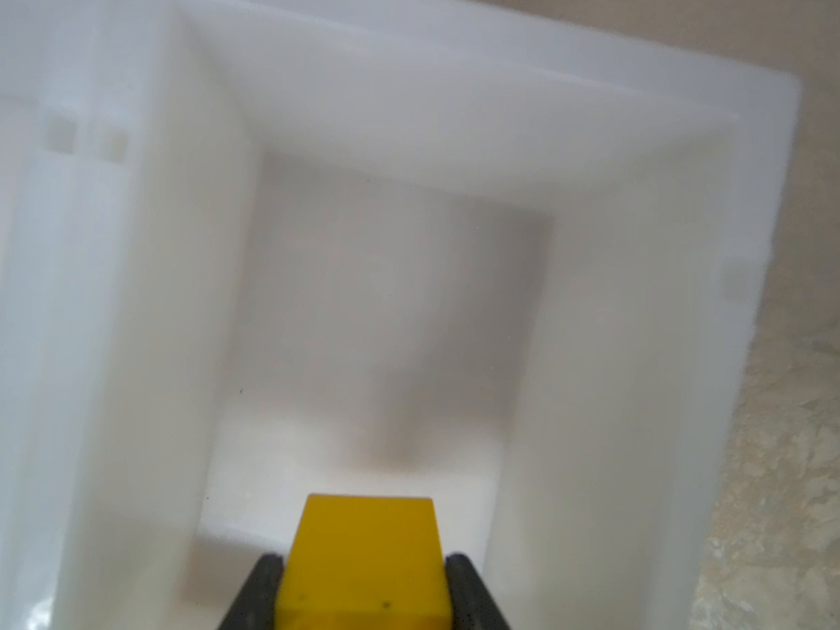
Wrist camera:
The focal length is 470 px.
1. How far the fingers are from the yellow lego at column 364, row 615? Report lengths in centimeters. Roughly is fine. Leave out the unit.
2
